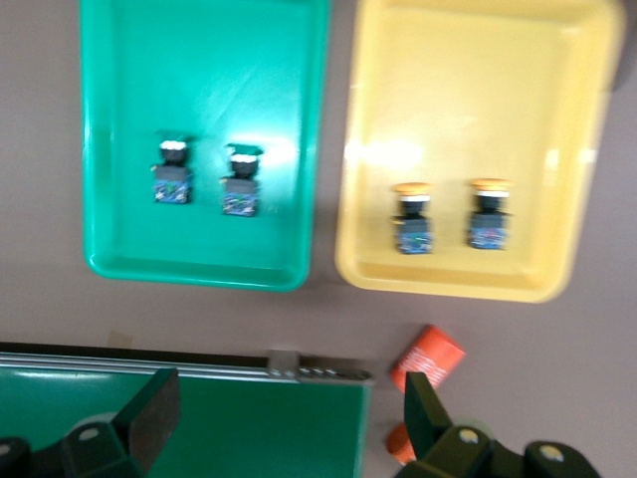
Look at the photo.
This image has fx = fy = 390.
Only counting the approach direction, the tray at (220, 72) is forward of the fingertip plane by 29 centimetres.
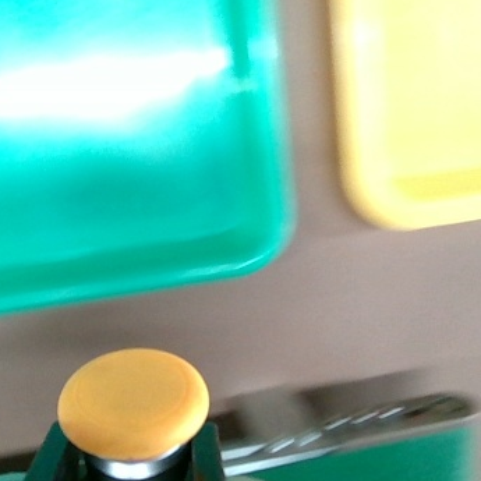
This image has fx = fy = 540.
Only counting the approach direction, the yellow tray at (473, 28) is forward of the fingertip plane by 15 centimetres.
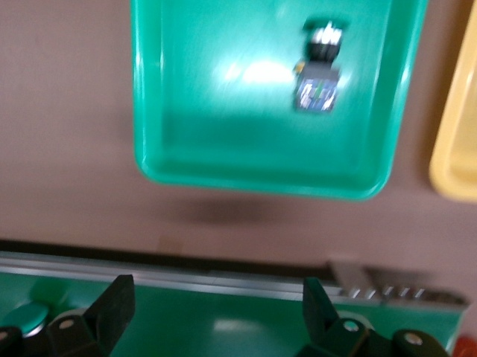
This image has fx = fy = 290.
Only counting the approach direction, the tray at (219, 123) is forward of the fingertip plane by 15 centimetres.
